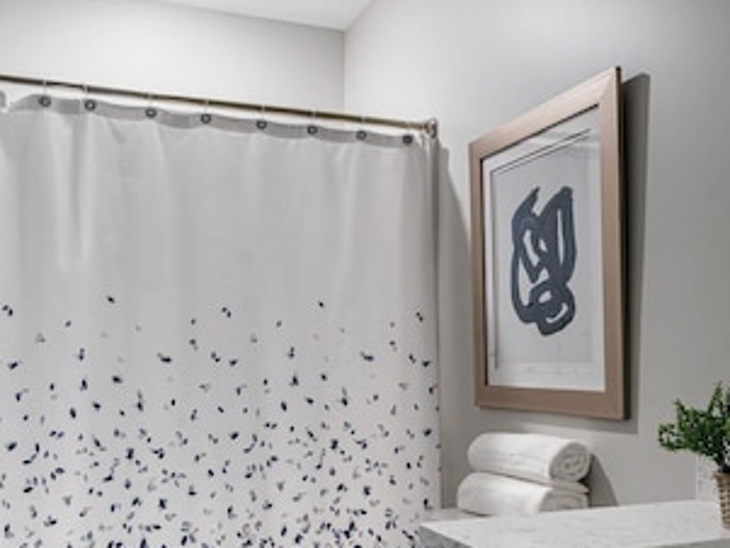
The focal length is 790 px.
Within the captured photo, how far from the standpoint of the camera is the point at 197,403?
6.97 ft

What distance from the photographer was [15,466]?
1.94m

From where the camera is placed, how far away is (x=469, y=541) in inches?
42.5

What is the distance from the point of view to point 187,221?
2192mm

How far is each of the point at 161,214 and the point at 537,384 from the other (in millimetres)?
1090

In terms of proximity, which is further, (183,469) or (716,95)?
(183,469)

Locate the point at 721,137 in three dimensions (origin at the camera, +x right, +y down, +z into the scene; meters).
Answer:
(0.63, -0.24, 1.44)

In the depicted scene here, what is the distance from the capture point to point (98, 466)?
2009 mm

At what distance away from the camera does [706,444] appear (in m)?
1.20

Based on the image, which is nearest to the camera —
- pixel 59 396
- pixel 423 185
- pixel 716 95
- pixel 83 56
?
pixel 716 95

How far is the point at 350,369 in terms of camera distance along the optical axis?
2281 millimetres

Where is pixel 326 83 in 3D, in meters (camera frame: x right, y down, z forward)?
(-0.16, -0.74, 3.27)

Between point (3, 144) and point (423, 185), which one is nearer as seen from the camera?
point (3, 144)

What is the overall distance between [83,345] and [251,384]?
451 millimetres

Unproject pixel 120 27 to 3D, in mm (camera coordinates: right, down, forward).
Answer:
(-888, -876, 2998)

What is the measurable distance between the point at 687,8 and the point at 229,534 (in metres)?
1.65

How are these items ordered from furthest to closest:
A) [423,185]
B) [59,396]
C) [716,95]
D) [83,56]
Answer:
[83,56] > [423,185] > [59,396] > [716,95]

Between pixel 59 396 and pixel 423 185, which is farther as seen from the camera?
pixel 423 185

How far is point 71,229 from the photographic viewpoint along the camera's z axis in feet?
6.85

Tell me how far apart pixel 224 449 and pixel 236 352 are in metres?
0.27

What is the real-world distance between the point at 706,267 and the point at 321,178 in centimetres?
120

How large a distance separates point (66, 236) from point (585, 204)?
51.0 inches

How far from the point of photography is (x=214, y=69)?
3.10m
